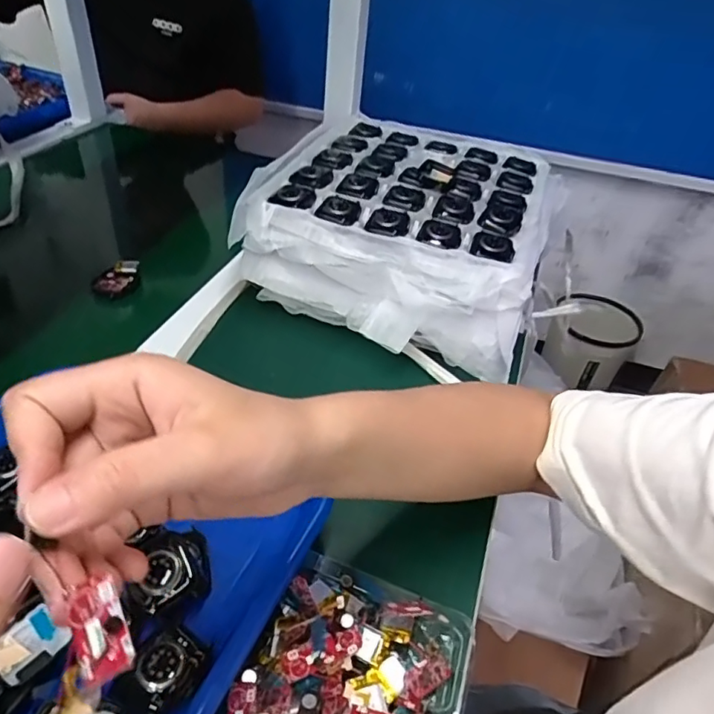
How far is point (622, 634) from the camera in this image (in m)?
0.70

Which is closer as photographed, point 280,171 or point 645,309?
point 280,171

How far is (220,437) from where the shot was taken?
0.619ft

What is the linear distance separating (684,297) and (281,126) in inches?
37.14

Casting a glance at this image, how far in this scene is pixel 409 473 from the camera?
29.2 cm

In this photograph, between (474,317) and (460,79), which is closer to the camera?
(474,317)

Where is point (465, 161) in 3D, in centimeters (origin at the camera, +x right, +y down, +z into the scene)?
(11.5, -20.7, 59.7)

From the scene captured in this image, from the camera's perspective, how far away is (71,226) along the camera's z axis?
129.2 centimetres

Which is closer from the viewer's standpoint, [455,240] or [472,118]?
[455,240]

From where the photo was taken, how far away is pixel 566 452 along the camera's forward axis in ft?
1.07

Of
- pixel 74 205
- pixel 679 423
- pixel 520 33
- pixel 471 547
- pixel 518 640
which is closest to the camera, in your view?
pixel 679 423

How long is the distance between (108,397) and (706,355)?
1386 mm

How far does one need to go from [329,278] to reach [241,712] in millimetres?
358

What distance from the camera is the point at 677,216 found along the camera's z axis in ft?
3.41

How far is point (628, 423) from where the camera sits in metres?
0.30

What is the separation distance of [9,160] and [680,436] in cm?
85.6

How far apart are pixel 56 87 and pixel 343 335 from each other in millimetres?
750

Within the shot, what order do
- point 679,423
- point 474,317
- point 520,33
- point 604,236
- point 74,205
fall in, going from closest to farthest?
1. point 679,423
2. point 474,317
3. point 520,33
4. point 604,236
5. point 74,205

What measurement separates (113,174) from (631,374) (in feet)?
3.90

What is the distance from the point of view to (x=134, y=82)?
47.71 inches

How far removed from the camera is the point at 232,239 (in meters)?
0.54

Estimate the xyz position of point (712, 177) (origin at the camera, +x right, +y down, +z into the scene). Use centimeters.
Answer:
(59.7, -30.0, 94.9)

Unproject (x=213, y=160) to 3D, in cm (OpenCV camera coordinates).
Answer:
(-32.2, -43.7, 123.9)
